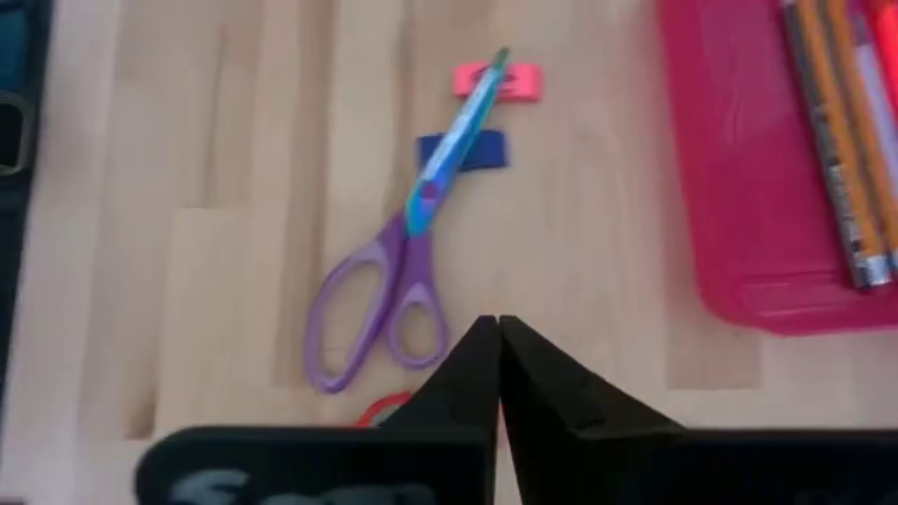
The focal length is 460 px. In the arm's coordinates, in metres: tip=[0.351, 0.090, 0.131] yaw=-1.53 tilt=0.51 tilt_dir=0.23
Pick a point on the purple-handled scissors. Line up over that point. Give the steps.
Purple-handled scissors: at (380, 300)
Going straight down, the gripper lands at: (498, 326)
Gap right in the picture ≈ -0.063 m
Gap up in the picture ≈ 0.014 m
Picture right, in the arm's axes = (cos(yaw), sin(yaw)) = (cos(-1.53), sin(-1.53)) = (0.041, -0.999)
Picture up, in the arm's axes = (-sin(yaw), cos(yaw)) = (0.999, 0.041)
Move = gap right · picture right + gap up · picture up = -0.063 · (0.041, -0.999) + 0.014 · (0.999, 0.041) = (0.011, 0.064) m
Target = tip + move = (0.351, 0.090) + (0.011, 0.064) = (0.362, 0.154) m
Length of the move = √(0.011² + 0.064²) = 0.065 m
Already lined up (within 0.02 m)? 0.065 ≥ 0.02, so no
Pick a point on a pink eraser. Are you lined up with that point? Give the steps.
Pink eraser: at (524, 83)
Going straight down, the gripper lands at: (498, 326)
Gap right in the picture ≈ 0.016 m
Gap up in the picture ≈ 0.134 m
Picture right, in the arm's axes = (cos(yaw), sin(yaw)) = (cos(-1.53), sin(-1.53)) = (0.041, -0.999)
Picture up, in the arm's axes = (-sin(yaw), cos(yaw)) = (0.999, 0.041)
Move = gap right · picture right + gap up · picture up = 0.016 · (0.041, -0.999) + 0.134 · (0.999, 0.041) = (0.135, -0.010) m
Target = tip + move = (0.351, 0.090) + (0.135, -0.010) = (0.486, 0.080) m
Length of the move = √(0.135² + (-0.010)²) = 0.135 m
Lined up (within 0.02 m)? 0.135 ≥ 0.02, so no
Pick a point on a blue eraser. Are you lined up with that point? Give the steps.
Blue eraser: at (487, 150)
Going straight down, the gripper lands at: (498, 326)
Gap right in the picture ≈ -0.005 m
Gap up in the picture ≈ 0.096 m
Picture right, in the arm's axes = (cos(yaw), sin(yaw)) = (cos(-1.53), sin(-1.53)) = (0.041, -0.999)
Picture up, in the arm's axes = (-sin(yaw), cos(yaw)) = (0.999, 0.041)
Move = gap right · picture right + gap up · picture up = -0.005 · (0.041, -0.999) + 0.096 · (0.999, 0.041) = (0.096, 0.009) m
Target = tip + move = (0.351, 0.090) + (0.096, 0.009) = (0.447, 0.099) m
Length of the move = √(0.096² + 0.009²) = 0.096 m
Lined up (within 0.02 m)? 0.096 ≥ 0.02, so no
